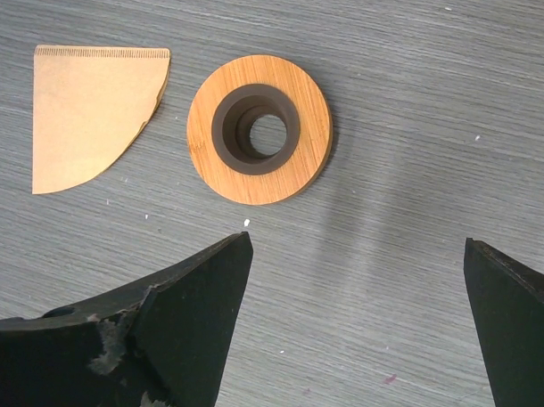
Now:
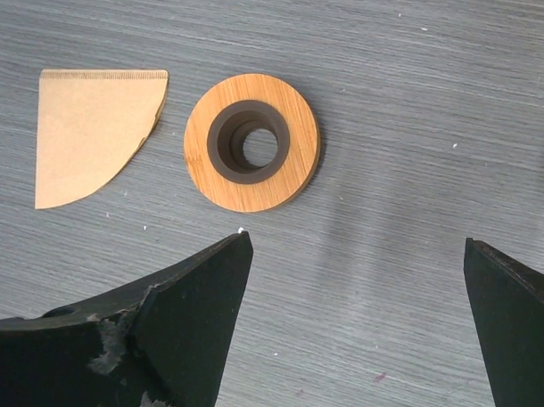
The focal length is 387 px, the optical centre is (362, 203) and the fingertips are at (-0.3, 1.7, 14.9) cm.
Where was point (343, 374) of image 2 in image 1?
[352, 374]
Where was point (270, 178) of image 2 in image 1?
[278, 169]
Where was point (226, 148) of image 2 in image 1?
[232, 134]
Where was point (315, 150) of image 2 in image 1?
[327, 139]
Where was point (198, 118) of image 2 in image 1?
[202, 102]
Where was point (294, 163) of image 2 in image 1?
[304, 153]
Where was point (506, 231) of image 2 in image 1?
[528, 231]
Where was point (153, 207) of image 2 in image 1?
[155, 195]
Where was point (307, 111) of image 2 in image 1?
[319, 98]
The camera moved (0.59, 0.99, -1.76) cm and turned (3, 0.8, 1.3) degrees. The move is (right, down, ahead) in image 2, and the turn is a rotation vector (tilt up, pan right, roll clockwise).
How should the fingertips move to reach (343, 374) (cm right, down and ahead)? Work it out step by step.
In image 1: (352, 374)
Lens distortion: small
Without the rotation = (352, 374) rotated by (-3, -0.8, -1.3) degrees = (350, 399)
Shift in y = 399 - 374 = 25 px
Pixels from centre = 399 - 203 = 196 px
Depth = (focal length * move down - pixels from centre * move ahead) / shift = (387 * 0.99 - 196 * (-1.76)) / 25 = (383.13 - (-344.96)) / 25 = 728.09 / 25 = 29.1 cm
Right of the camera = (x - centre x) * depth / focal length = (343 - 362) * 29.1 / 387 = -1.4 cm
Down from the camera = (y - centre y) * depth / focal length = (374 - 203) * 29.1 / 387 = 12.9 cm
From the fingertips = (right, down, depth) - fingertips = (-1.4, 12.9, 29.1) - (-0.3, 1.7, 14.9) = (-1.1, 11.2, 14.2) cm
If I closed now, would that point be between the fingertips? no
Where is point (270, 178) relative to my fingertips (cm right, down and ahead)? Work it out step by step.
In image 1: (278, 169)
Lens distortion: small
Without the rotation = (278, 169) rotated by (-3, -0.8, -1.3) degrees = (272, 191)
Shift in y = 191 - 178 = 13 px
Pixels from centre = 191 - 203 = -12 px
Depth = (focal length * move down - pixels from centre * move ahead) / shift = (387 * 0.99 - (-12) * (-1.76)) / 13 = (383.13 - 21.12) / 13 = 362.01 / 13 = 27.8 cm
Right of the camera = (x - centre x) * depth / focal length = (270 - 362) * 27.8 / 387 = -6.6 cm
Down from the camera = (y - centre y) * depth / focal length = (178 - 203) * 27.8 / 387 = -1.8 cm
From the fingertips = (right, down, depth) - fingertips = (-6.6, -1.8, 27.8) - (-0.3, 1.7, 14.9) = (-6.3, -3.5, 12.9) cm
If I closed now, would that point be between the fingertips? no
